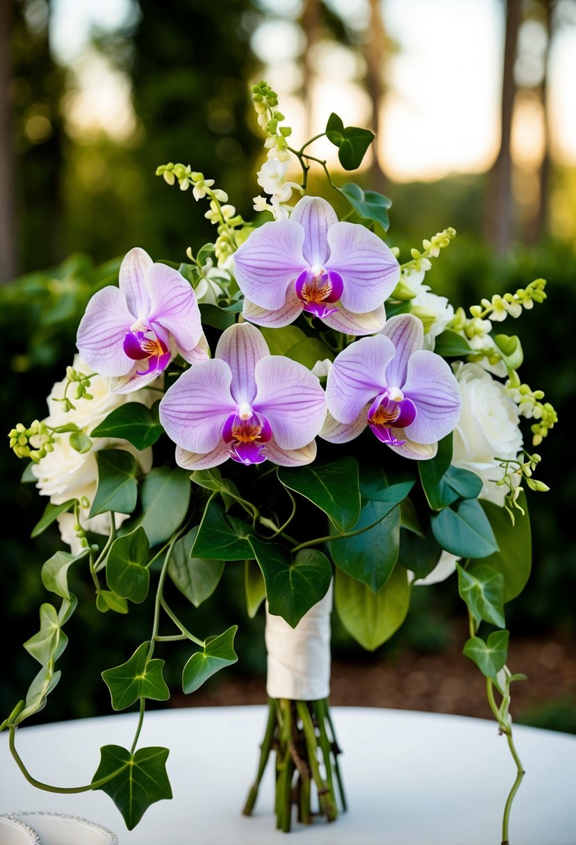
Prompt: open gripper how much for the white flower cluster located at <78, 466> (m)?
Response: approximately 0.064 m

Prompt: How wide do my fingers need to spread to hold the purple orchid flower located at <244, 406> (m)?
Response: approximately 0.094 m

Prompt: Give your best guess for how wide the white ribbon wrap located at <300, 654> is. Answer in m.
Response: approximately 0.042 m

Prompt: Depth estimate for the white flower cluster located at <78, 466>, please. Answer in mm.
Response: approximately 832 mm

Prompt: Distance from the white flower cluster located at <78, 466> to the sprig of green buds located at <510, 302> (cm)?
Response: approximately 28.4 cm

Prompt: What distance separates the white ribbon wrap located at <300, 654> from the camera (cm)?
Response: approximately 89.0 cm

